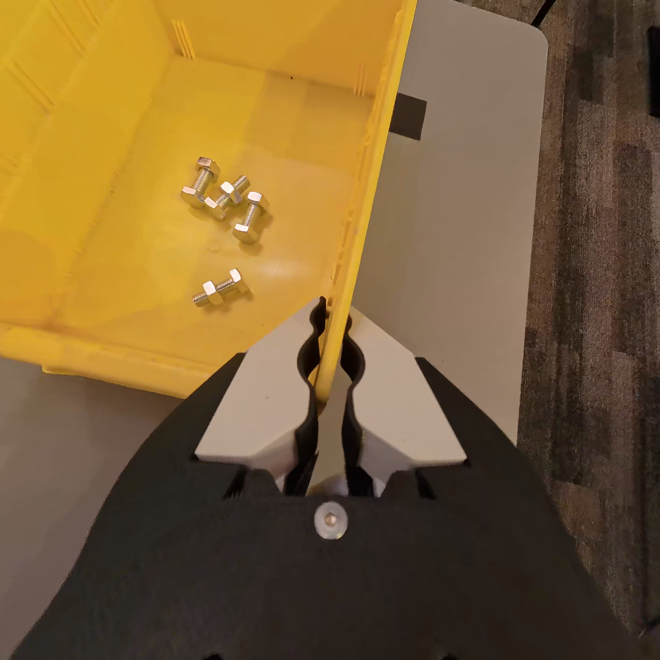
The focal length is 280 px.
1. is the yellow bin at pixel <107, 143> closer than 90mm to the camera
No.
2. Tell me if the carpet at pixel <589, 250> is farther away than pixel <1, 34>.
Yes.
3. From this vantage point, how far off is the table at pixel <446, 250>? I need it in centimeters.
23.8cm.
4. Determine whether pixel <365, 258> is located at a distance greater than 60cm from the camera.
No.
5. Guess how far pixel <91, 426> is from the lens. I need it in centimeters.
18.4cm.
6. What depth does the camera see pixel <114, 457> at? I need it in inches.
7.2in.
